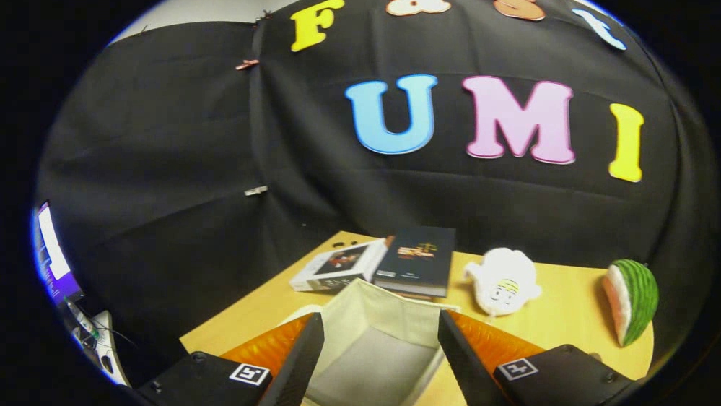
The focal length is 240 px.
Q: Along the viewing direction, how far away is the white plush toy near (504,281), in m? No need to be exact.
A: 0.41 m
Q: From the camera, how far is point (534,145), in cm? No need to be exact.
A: 56 cm
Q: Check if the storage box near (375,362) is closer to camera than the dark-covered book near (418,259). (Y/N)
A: Y
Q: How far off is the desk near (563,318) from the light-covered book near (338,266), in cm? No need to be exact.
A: 59 cm
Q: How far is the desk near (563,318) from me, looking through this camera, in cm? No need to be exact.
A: 33 cm
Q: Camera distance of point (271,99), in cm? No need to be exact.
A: 93 cm
